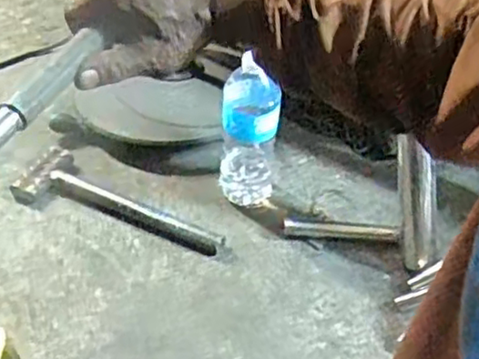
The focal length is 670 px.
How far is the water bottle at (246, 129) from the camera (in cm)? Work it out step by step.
Edge pixels: (250, 49), (242, 206)
Real span ≈ 22.9 cm
Span in the image = √((250 - 242)² + (206 - 49)²) = 157 px
Depth = focal length · real span / span in the image = 670 · 22.9 / 157 = 97.7 cm
